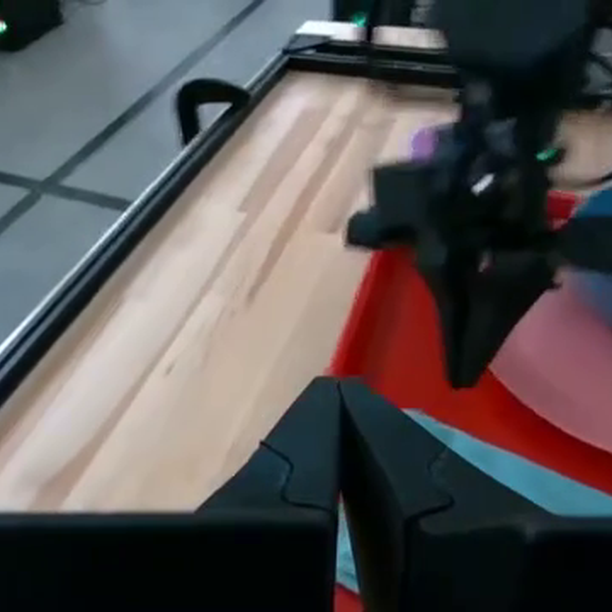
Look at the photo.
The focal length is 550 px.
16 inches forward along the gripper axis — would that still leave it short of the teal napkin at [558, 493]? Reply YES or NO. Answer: NO.
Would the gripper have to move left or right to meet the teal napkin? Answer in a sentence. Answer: For the teal napkin, it's right.
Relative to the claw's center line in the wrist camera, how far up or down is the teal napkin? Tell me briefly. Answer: Approximately 6.7 inches down.
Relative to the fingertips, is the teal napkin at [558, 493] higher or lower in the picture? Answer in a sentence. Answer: In the picture, the teal napkin at [558, 493] appears lower than the fingertips.
